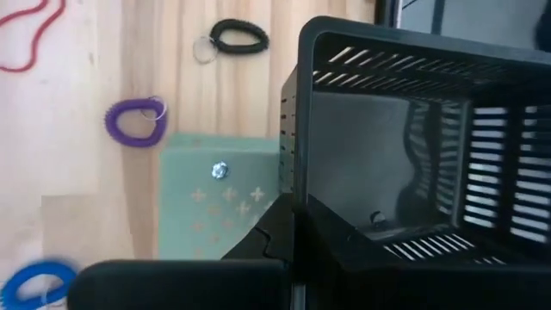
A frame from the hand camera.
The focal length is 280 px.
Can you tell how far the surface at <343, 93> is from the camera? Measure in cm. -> 17.0 centimeters
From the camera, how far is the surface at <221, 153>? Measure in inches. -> 5.7 inches
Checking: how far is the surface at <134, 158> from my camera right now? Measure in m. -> 0.268 meters
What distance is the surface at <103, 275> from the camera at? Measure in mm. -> 34 millimeters
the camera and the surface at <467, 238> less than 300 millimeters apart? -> yep
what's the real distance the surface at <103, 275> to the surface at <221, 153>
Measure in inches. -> 4.4 inches
